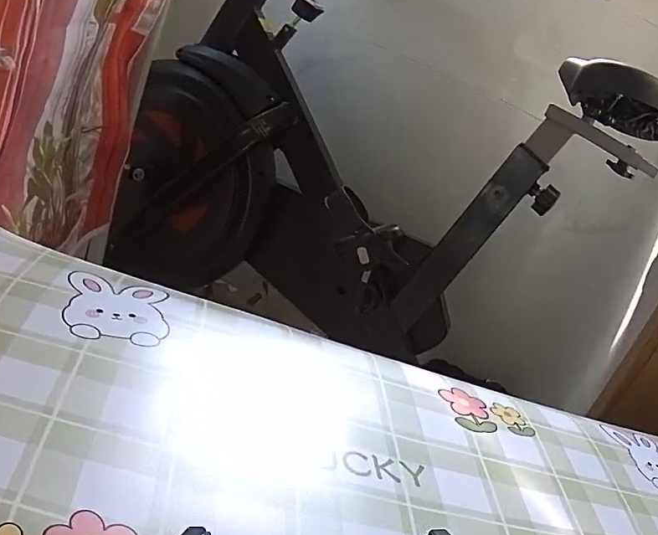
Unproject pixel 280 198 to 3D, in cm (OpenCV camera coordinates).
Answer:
(-9.0, -13.0, 116.2)

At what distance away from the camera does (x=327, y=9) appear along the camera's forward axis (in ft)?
4.334

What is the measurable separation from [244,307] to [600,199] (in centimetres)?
79.7

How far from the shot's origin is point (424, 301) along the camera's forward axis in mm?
1091

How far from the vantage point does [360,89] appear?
4.424 ft

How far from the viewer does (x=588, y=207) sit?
49.97 inches

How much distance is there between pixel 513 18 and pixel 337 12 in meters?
0.378

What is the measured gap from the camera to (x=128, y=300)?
410 millimetres

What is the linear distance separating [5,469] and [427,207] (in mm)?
1208

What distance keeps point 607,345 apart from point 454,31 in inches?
28.11

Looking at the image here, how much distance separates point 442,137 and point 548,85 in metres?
0.257

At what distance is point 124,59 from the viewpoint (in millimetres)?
976

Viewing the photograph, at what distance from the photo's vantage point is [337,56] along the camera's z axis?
1.343 metres

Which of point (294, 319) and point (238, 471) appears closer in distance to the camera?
point (238, 471)

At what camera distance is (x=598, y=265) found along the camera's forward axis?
1300mm

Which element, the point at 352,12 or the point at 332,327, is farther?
the point at 352,12

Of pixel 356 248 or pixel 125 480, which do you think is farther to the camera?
pixel 356 248

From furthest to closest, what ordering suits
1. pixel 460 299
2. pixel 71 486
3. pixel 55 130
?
pixel 460 299
pixel 55 130
pixel 71 486

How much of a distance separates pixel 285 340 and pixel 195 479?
0.530ft

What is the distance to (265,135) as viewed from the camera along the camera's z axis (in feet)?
3.597

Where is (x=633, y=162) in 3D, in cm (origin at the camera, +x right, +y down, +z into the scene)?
(47.7, -18.6, 90.8)

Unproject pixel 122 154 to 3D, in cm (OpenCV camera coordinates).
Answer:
(-37.0, -21.7, 109.5)

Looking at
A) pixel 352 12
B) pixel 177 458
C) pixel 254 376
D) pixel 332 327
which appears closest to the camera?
pixel 177 458
